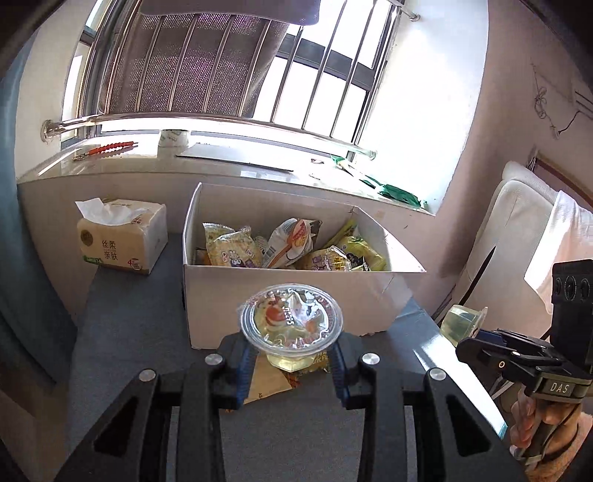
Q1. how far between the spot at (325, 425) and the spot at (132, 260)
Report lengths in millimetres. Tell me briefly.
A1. ~325 millimetres

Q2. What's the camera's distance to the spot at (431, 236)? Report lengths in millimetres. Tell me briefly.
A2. It's about 719 millimetres away.

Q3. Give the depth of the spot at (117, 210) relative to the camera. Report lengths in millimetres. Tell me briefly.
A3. Its depth is about 262 millimetres.

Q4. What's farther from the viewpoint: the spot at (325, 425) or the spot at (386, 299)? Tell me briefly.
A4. It's the spot at (386, 299).

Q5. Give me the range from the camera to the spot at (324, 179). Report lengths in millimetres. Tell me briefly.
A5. Roughly 549 millimetres from the viewpoint.

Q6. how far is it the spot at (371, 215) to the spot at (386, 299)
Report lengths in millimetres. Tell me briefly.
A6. Somewhere around 342 millimetres.

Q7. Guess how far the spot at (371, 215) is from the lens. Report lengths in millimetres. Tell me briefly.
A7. Around 557 millimetres.

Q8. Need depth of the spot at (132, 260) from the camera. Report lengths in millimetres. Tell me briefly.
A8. Maybe 270 millimetres.

